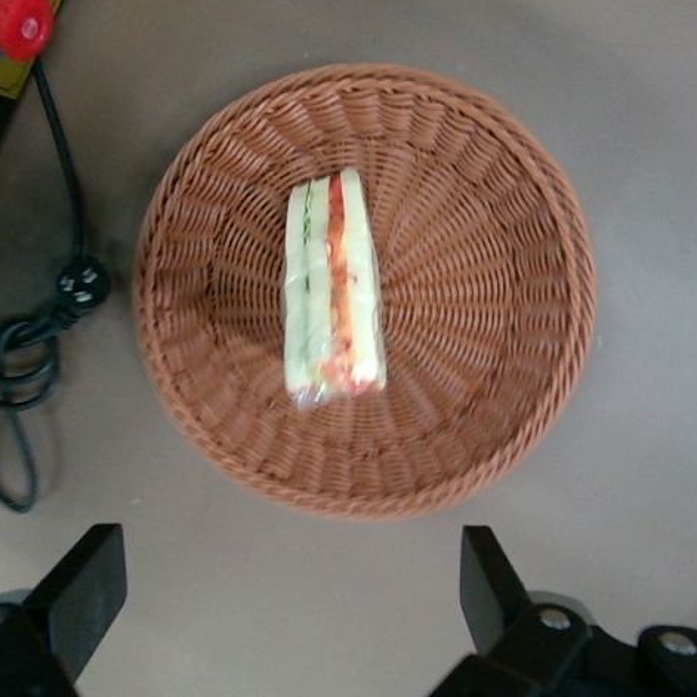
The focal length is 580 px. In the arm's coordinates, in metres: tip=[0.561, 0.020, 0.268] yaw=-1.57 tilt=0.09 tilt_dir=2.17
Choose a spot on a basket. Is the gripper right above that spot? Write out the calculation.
Basket: pixel (514, 283)
Spot straight below the gripper: (335, 391)
Offset right in the image ≈ 0.115 m
Offset up in the image ≈ 0.045 m
Image right, in the arm's axes = (cos(yaw), sin(yaw)) = (cos(-1.57), sin(-1.57)) = (0.001, -1.000)
Image up, in the arm's axes = (-sin(yaw), cos(yaw)) = (1.000, 0.001)
Move = offset right · image right + offset up · image up = 0.115 · (0.001, -1.000) + 0.045 · (1.000, 0.001) = (0.045, -0.115) m
New position = tip + move = (0.561, 0.020) + (0.045, -0.115) = (0.606, -0.095) m
Distance to move = √(0.045² + (-0.115)²) = 0.123 m
Lined up (within 0.02 m)? 0.123 ≥ 0.02, so no
